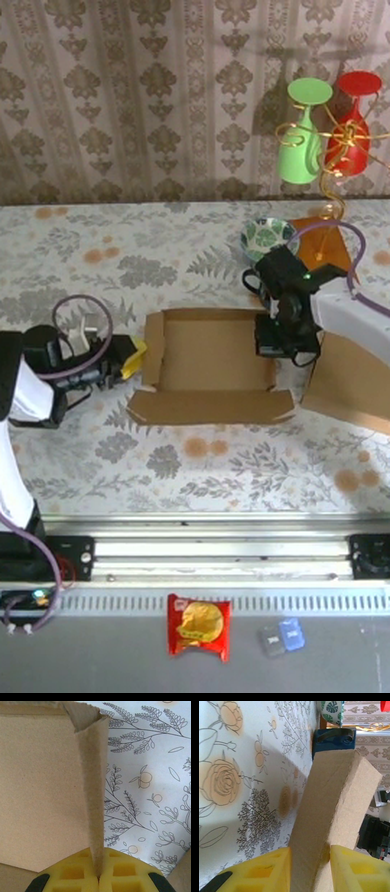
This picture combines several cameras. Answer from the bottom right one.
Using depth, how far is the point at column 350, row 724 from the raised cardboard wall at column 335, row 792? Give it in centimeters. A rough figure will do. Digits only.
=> 81
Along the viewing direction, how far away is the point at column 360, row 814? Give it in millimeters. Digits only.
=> 122
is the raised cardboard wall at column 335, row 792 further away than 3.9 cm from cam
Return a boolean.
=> true
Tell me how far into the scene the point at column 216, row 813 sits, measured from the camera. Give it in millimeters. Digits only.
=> 91
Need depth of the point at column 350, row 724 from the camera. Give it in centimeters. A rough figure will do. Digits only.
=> 77
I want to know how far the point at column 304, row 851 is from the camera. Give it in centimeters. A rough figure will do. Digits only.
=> 10
